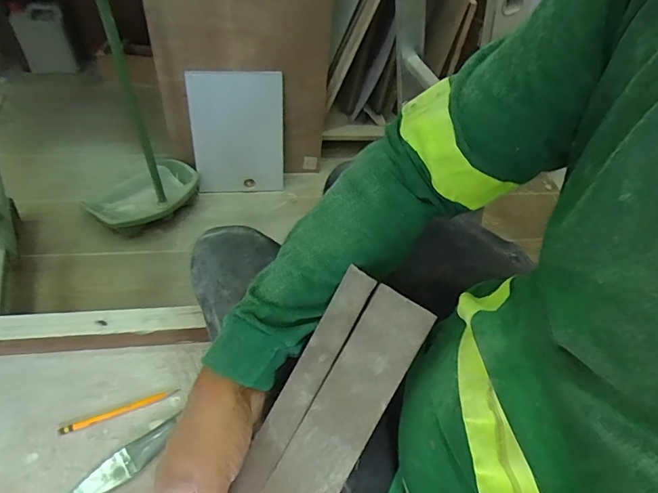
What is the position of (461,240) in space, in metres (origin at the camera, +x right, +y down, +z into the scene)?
(0.174, -0.008, 0.573)

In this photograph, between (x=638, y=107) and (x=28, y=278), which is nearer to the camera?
(x=638, y=107)

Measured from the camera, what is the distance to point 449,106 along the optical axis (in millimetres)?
347

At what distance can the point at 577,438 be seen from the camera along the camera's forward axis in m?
0.224

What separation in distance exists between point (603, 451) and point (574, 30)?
9.13 inches

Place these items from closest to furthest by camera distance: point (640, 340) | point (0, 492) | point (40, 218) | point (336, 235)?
point (640, 340) → point (336, 235) → point (0, 492) → point (40, 218)

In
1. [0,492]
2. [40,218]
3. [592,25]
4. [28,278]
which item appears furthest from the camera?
[40,218]

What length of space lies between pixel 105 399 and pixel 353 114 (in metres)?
1.217

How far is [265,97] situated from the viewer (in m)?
1.278

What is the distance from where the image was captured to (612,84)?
0.241 meters

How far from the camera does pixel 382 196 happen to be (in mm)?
377

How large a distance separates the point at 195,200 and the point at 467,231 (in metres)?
0.932

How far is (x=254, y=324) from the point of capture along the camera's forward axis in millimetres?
363

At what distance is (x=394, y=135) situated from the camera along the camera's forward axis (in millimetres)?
388

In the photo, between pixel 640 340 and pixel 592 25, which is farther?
pixel 592 25

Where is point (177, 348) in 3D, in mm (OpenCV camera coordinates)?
(-213, 143, 615)

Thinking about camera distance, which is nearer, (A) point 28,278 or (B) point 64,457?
(B) point 64,457

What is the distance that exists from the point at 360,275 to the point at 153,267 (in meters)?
0.901

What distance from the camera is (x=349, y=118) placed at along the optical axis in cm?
153.0

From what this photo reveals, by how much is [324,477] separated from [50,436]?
37.3 cm

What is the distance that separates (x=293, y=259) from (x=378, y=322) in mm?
90

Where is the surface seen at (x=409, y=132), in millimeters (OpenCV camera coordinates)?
(69, -97, 373)

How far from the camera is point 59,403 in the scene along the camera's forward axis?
0.552 m
